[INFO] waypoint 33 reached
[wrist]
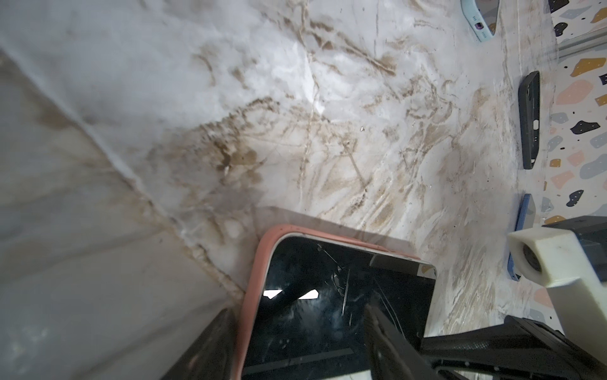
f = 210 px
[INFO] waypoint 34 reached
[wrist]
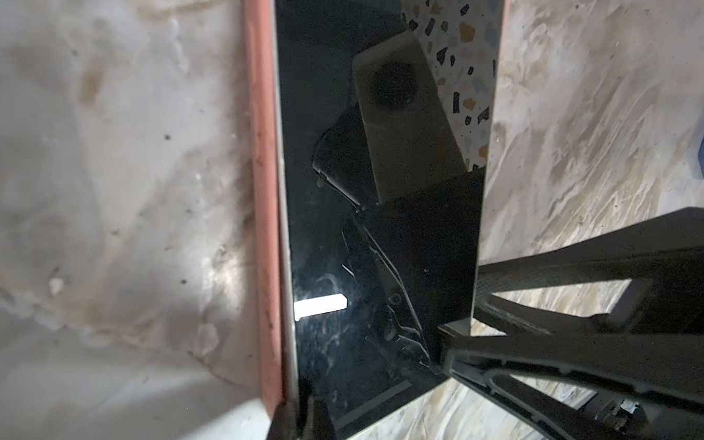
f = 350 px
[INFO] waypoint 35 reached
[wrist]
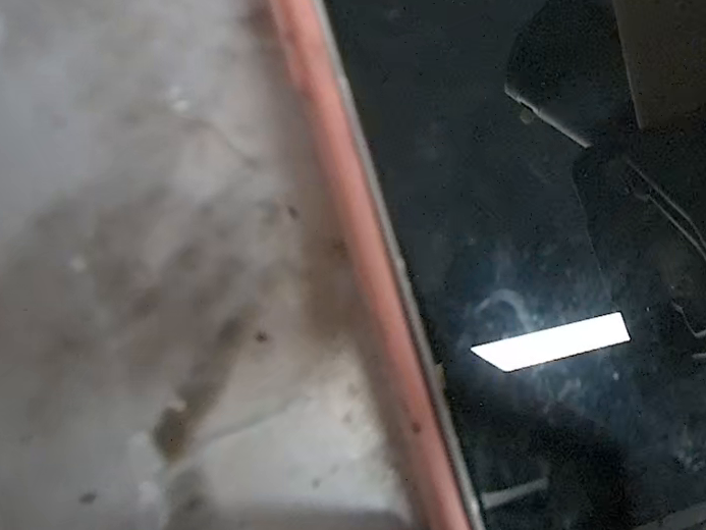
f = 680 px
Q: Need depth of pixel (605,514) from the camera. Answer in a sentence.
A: I'd estimate 92 millimetres.
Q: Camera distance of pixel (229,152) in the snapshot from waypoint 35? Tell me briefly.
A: About 81 millimetres from the camera.
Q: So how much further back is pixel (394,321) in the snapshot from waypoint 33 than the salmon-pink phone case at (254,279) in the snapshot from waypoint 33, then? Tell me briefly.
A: Close to 52 millimetres.
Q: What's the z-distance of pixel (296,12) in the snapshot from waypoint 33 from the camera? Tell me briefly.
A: Maybe 107 millimetres.
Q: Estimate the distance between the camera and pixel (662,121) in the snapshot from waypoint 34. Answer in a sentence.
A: It's roughly 250 millimetres from the lens.
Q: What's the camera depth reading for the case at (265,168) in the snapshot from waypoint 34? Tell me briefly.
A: About 80 millimetres from the camera.
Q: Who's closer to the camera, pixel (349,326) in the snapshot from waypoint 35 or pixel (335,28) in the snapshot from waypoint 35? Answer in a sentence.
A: I'd say pixel (335,28) in the snapshot from waypoint 35.
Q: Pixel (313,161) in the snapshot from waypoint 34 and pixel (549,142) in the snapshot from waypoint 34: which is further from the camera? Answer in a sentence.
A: I think pixel (549,142) in the snapshot from waypoint 34.
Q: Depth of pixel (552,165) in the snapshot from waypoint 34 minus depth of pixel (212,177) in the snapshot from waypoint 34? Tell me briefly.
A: Close to 99 millimetres.
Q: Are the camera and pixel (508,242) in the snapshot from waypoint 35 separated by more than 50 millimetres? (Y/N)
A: Y
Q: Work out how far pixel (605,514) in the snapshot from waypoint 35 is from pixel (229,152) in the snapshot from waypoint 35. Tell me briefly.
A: Somewhere around 65 millimetres.
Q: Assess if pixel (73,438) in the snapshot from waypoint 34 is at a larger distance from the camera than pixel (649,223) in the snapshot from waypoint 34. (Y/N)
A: N
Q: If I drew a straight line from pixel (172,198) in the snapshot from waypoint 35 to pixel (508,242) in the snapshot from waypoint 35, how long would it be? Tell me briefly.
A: Straight line: 36 millimetres.
